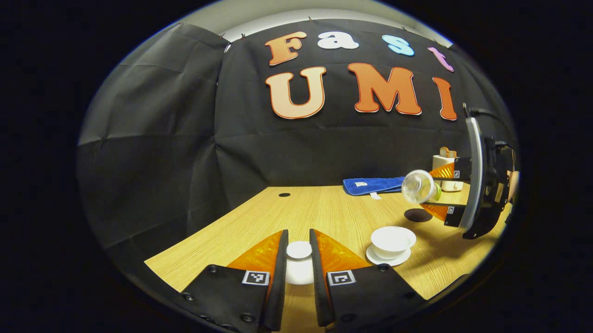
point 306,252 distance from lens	10 centimetres
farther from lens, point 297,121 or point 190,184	point 297,121
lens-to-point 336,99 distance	66 centimetres
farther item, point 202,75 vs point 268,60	point 268,60
